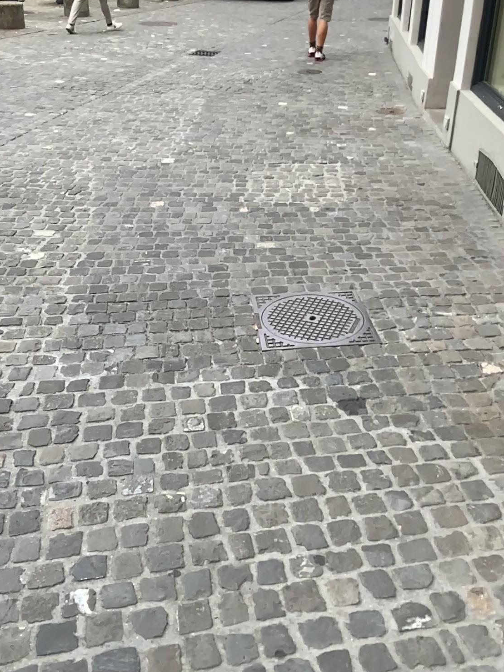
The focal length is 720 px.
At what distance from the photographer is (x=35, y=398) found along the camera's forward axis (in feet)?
8.92

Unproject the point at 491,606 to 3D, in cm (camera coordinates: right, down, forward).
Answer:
(61, 69, 189)

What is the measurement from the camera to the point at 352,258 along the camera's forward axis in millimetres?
3853

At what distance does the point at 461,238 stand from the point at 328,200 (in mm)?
936

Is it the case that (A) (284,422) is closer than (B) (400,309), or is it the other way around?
(A) (284,422)

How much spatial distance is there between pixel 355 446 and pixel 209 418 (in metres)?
0.53

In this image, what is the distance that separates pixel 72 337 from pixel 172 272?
2.49 feet

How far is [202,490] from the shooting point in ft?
7.48

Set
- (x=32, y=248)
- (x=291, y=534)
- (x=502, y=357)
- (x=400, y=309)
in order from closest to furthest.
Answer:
(x=291, y=534) < (x=502, y=357) < (x=400, y=309) < (x=32, y=248)

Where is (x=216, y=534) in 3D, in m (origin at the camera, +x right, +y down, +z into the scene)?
(-0.10, 0.57, 2.11)

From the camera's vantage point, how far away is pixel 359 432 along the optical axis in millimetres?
2547

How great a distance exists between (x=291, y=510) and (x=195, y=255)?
6.57 ft

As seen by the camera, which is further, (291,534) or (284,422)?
(284,422)

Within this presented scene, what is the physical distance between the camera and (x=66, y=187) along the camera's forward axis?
4853 millimetres

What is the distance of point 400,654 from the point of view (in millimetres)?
1767

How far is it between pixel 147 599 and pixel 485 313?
2088 mm

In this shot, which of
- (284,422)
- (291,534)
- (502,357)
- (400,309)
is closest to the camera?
(291,534)

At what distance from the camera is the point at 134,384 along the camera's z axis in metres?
2.81

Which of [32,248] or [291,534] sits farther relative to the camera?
[32,248]

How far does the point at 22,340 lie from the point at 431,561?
192 cm

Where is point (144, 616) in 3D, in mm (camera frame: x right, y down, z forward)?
(-271, 706, 1864)

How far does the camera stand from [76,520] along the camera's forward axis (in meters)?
2.16

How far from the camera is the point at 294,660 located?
175cm
